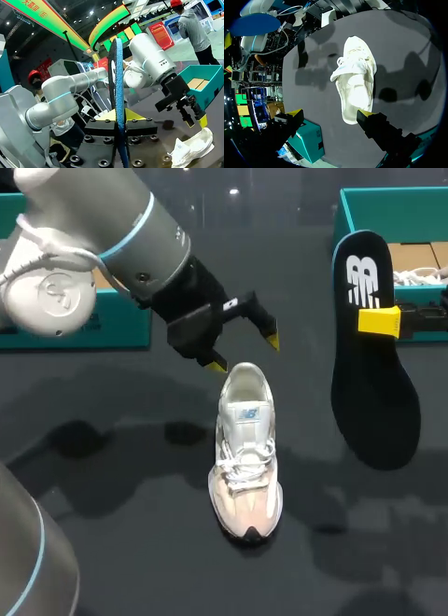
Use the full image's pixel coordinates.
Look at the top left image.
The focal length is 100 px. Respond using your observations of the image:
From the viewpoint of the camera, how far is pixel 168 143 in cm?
41.8

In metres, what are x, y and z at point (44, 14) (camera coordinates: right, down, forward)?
(-3.764, -3.495, 3.850)

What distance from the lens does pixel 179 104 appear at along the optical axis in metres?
0.27

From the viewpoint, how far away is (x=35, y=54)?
19.197 feet

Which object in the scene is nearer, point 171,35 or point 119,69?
point 119,69

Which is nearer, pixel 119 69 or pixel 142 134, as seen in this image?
pixel 142 134

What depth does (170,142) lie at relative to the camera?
41.2cm

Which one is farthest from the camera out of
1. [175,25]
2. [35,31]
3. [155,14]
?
[155,14]

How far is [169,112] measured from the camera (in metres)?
0.63

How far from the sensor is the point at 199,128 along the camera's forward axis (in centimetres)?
35.3

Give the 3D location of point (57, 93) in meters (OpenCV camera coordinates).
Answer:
(-0.221, 0.042, 0.389)

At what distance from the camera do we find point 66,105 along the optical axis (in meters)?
0.39

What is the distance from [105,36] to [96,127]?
841.0 centimetres

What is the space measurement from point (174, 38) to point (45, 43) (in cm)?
964.9

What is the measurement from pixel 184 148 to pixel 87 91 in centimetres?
273.6

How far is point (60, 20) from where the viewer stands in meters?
4.83

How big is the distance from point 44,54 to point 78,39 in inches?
108.55

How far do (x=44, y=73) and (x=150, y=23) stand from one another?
29.771 ft

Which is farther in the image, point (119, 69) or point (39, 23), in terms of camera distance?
point (39, 23)

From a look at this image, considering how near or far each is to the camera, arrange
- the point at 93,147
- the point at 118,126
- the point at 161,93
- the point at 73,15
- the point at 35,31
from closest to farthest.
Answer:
the point at 93,147 < the point at 118,126 < the point at 161,93 < the point at 35,31 < the point at 73,15

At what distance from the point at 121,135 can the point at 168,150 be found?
473 mm

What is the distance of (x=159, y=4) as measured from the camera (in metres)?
6.29

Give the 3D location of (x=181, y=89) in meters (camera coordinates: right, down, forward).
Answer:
(0.196, 0.020, 0.251)
